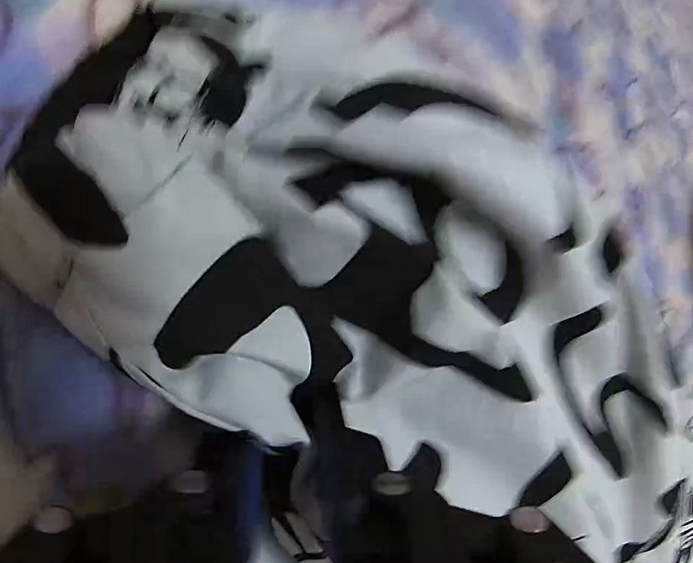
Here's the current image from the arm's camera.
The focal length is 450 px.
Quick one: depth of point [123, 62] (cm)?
around 9.4 cm
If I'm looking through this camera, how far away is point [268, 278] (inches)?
around 3.6 in
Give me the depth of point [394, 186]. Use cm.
around 12.7 cm
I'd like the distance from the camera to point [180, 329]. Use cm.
around 8.5 cm
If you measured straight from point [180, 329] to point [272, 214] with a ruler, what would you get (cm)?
around 3.7 cm
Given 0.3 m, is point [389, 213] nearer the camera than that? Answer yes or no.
yes
